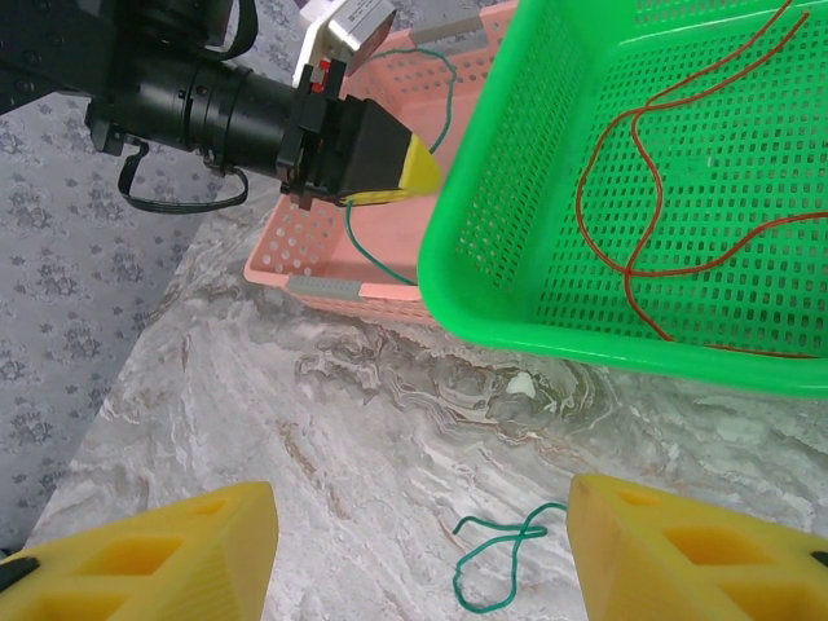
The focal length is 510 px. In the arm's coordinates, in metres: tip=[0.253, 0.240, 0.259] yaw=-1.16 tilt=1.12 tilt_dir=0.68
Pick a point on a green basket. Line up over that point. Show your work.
Green basket: at (512, 278)
Where the gripper would land: (648, 599)
Gap right in the image ~ -0.037 m
Gap up in the image ~ 0.213 m
Image right, in the arm's axes = (cos(yaw), sin(yaw)) = (cos(-1.16), sin(-1.16)) = (0.399, -0.917)
Image up, in the arm's axes = (-sin(yaw), cos(yaw)) = (0.917, 0.399)
Move = gap right * image right + gap up * image up = -0.037 * (0.399, -0.917) + 0.213 * (0.917, 0.399) = (0.181, 0.119) m
New position = tip + move = (0.253, 0.240) + (0.181, 0.119) = (0.434, 0.359) m
Distance to move = sqrt(0.181**2 + 0.119**2) = 0.217 m
Lined up to begin with (within 0.02 m)? 0.217 >= 0.02, so no
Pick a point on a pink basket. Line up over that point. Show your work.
Pink basket: at (303, 255)
Where the gripper would land: (648, 599)
Gap right in the image ~ -0.227 m
Gap up in the image ~ 0.301 m
Image right, in the arm's axes = (cos(yaw), sin(yaw)) = (cos(-1.16), sin(-1.16)) = (0.399, -0.917)
Image up, in the arm's axes = (-sin(yaw), cos(yaw)) = (0.917, 0.399)
Move = gap right * image right + gap up * image up = -0.227 * (0.399, -0.917) + 0.301 * (0.917, 0.399) = (0.185, 0.328) m
New position = tip + move = (0.253, 0.240) + (0.185, 0.328) = (0.438, 0.568) m
Distance to move = sqrt(0.185**2 + 0.328**2) = 0.377 m
Lined up to begin with (within 0.02 m)? 0.377 >= 0.02, so no
